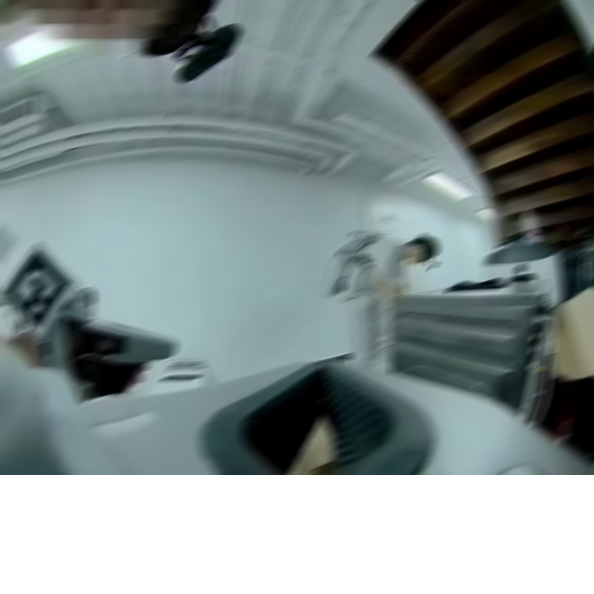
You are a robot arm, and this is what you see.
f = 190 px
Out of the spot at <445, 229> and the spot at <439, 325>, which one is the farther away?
the spot at <445, 229>
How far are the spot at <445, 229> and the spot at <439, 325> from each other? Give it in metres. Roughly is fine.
~3.6 m
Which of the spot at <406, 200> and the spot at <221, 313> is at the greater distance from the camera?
the spot at <406, 200>
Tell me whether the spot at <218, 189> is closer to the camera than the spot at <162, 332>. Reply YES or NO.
NO
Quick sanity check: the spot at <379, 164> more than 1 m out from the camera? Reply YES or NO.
YES
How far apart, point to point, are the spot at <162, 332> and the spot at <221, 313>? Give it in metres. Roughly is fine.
~0.6 m
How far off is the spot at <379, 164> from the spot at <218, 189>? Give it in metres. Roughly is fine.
~2.1 m
